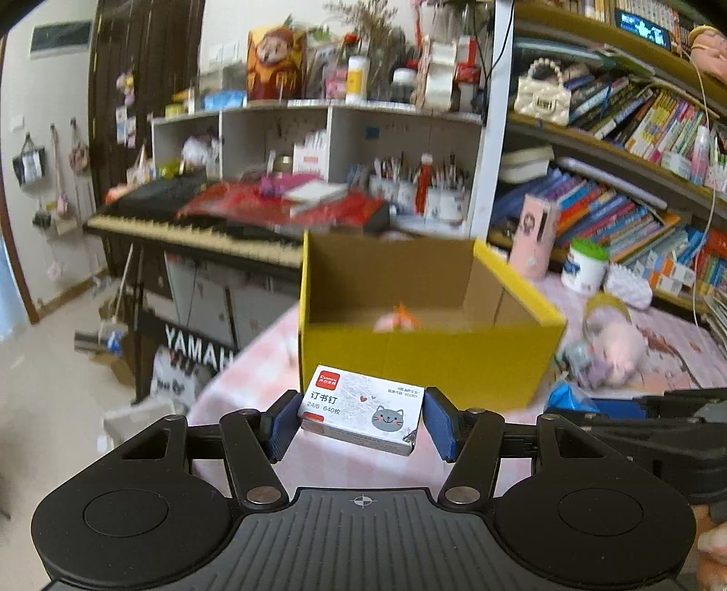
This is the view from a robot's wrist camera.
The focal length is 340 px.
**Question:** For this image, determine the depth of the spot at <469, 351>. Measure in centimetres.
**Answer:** 26.7 cm or so.

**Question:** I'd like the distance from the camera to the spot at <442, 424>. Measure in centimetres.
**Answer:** Depth: 11.4 cm.

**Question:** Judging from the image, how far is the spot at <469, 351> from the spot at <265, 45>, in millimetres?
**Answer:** About 910 mm, straight-line.

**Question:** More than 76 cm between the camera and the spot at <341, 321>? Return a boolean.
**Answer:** false

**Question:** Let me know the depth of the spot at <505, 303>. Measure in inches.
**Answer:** The camera is 14.8 in from the spot at <505, 303>.

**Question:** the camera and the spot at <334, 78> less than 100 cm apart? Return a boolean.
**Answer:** true

